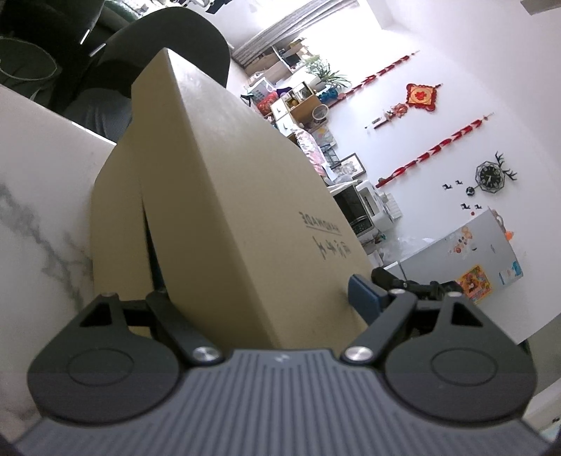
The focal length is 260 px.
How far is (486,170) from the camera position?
1653 mm

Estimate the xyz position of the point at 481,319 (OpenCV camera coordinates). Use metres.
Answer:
(0.065, 0.033, 0.062)

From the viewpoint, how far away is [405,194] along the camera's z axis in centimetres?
210.0

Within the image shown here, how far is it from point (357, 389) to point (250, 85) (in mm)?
4199

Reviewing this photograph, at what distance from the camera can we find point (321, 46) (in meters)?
3.63

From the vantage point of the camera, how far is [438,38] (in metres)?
2.16

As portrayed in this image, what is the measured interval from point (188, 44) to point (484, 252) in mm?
1700

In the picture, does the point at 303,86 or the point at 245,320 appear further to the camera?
the point at 303,86

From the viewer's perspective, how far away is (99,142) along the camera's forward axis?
0.24m

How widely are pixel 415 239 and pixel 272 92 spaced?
2715mm

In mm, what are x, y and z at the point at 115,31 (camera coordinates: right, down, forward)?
(-576, -647, 574)

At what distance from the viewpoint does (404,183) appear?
7.012 feet

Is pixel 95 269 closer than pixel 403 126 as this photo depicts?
Yes

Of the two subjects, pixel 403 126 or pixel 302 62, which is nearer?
pixel 403 126

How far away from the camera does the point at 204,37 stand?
680mm

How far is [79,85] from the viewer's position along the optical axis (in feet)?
1.71

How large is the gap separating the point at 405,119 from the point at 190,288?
9.219ft
